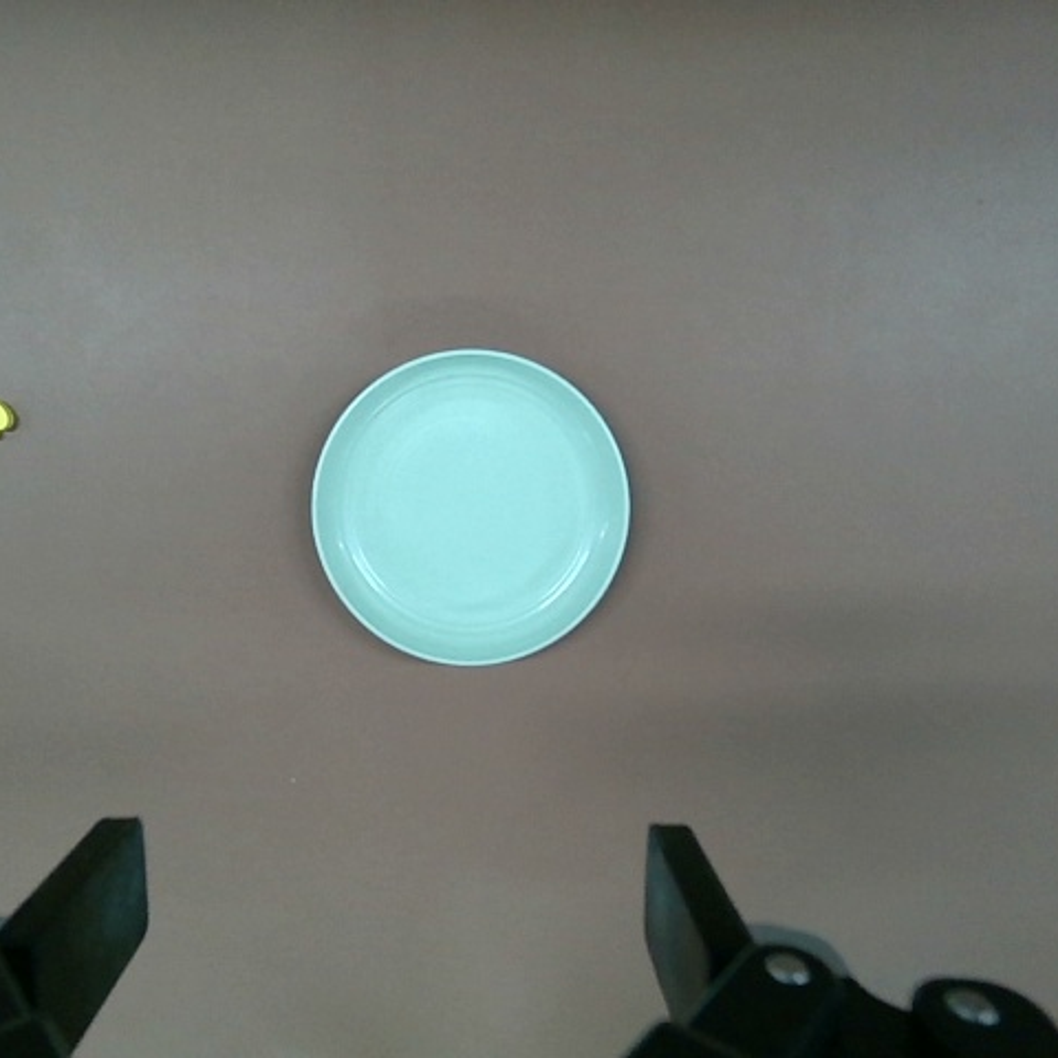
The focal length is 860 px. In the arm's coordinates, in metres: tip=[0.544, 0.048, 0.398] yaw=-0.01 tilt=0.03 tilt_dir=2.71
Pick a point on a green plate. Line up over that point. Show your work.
Green plate: at (470, 490)
Going straight down, the gripper lands at: (454, 561)
Offset right in the picture ≈ 0.011 m
Offset up in the picture ≈ 0.046 m
Picture right, in the arm's axes = (cos(yaw), sin(yaw)) = (cos(-0.01), sin(-0.01)) = (1.000, -0.010)
Picture up, in the arm's axes = (-sin(yaw), cos(yaw)) = (0.010, 1.000)
Move = offset right · picture right + offset up · picture up = 0.011 · (1.000, -0.010) + 0.046 · (0.010, 1.000) = (0.011, 0.046) m
New position = tip + move = (0.544, 0.048) + (0.011, 0.046) = (0.555, 0.094) m
Distance to move = √(0.011² + 0.046²) = 0.047 m
Lined up before moving (within 0.02 m)? 0.047 ≥ 0.02, so no
